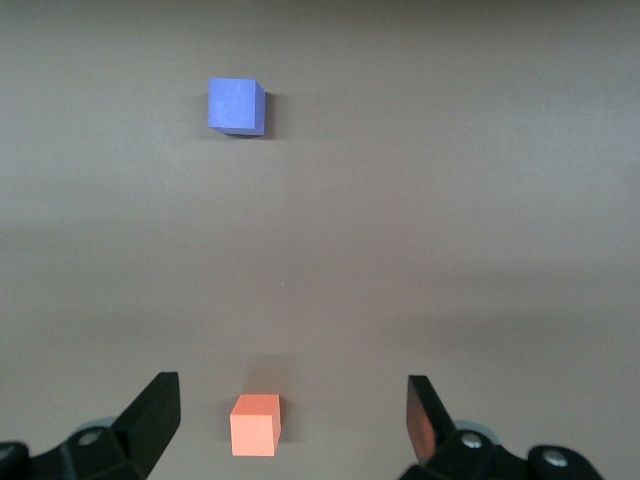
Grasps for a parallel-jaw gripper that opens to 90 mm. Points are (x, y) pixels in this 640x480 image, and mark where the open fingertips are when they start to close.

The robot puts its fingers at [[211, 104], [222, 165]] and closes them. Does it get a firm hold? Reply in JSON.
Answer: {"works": false, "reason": "finger_hits_object"}

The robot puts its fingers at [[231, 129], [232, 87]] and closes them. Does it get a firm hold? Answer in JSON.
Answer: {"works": false, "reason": "too_narrow"}

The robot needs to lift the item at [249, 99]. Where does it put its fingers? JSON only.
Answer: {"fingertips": [[238, 75], [240, 141]]}

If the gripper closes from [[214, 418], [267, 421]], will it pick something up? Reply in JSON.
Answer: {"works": false, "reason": "finger_hits_object"}

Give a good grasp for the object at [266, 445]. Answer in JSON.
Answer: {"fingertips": [[229, 410], [285, 432]]}

